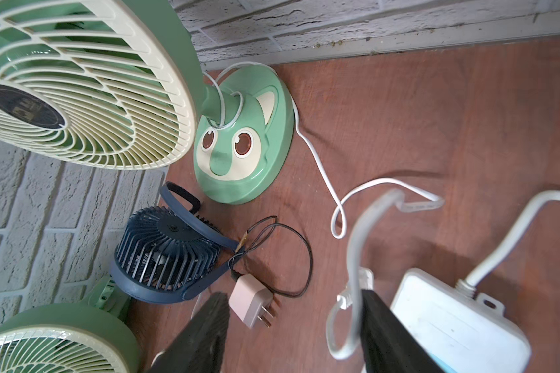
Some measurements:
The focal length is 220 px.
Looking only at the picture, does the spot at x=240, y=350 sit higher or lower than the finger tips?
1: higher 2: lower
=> 2: lower
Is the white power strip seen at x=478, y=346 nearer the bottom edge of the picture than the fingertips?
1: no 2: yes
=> 2: yes
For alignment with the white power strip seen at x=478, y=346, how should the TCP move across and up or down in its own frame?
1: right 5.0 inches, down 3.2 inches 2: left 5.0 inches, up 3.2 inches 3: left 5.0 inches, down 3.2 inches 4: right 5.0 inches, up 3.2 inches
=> 1: right 5.0 inches, down 3.2 inches
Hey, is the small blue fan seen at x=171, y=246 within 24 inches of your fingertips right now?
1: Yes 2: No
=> 1: Yes
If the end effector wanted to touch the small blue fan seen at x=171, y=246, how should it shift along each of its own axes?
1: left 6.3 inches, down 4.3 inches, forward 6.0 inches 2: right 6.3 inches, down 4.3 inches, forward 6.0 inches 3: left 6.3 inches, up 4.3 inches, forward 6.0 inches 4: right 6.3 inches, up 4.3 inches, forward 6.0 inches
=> 1: left 6.3 inches, down 4.3 inches, forward 6.0 inches
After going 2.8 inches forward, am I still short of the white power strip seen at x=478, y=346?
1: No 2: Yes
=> 1: No
